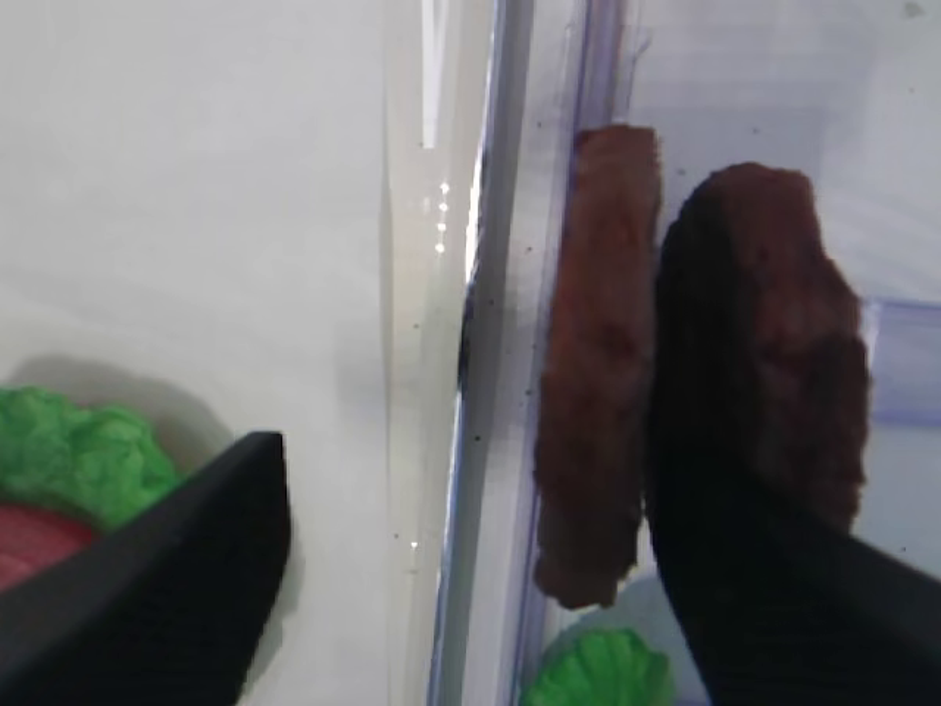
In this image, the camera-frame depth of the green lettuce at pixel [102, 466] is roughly 18.5 centimeters.
